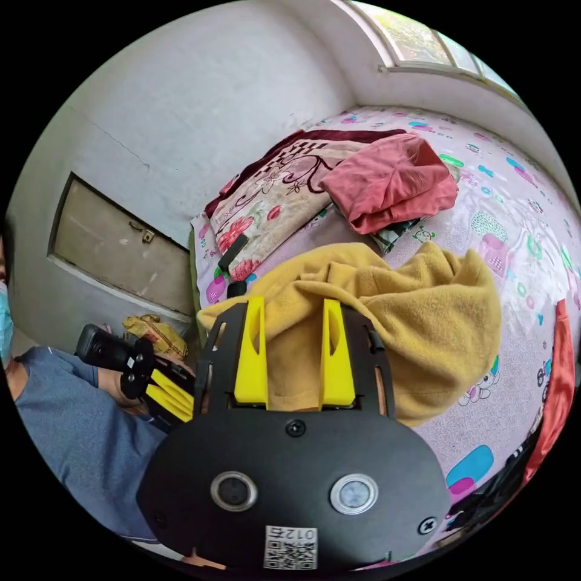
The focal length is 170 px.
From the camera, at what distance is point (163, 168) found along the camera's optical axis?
1109mm

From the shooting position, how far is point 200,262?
1174mm

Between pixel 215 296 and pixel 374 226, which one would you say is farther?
pixel 215 296

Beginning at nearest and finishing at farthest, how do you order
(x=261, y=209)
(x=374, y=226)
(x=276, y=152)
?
(x=374, y=226) → (x=261, y=209) → (x=276, y=152)

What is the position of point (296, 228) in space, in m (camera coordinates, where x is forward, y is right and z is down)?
(0.772, 0.022, -0.321)

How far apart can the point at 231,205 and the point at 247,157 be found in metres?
0.793

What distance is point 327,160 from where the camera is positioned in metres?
0.882

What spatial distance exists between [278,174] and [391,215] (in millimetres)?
1033

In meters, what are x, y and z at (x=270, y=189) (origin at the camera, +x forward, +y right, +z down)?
(1.044, -0.149, -0.743)

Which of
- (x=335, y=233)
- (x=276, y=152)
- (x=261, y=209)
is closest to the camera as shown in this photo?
(x=335, y=233)

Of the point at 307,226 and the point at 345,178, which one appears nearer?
the point at 345,178

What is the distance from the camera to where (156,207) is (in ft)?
4.394

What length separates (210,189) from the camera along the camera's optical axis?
1.532 meters

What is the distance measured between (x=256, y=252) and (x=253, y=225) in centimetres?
25.6

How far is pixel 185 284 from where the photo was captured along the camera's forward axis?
2260 millimetres

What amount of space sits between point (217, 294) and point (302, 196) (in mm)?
710

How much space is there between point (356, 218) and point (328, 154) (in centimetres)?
87.5

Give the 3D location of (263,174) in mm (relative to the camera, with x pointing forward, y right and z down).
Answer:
(1242, -242, -1049)

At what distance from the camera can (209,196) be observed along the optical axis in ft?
5.228

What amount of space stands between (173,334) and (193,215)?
192.2 cm

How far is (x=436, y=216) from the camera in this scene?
47.0cm

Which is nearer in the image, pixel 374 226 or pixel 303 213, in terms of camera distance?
pixel 374 226

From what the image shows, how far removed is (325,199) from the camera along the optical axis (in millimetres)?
741
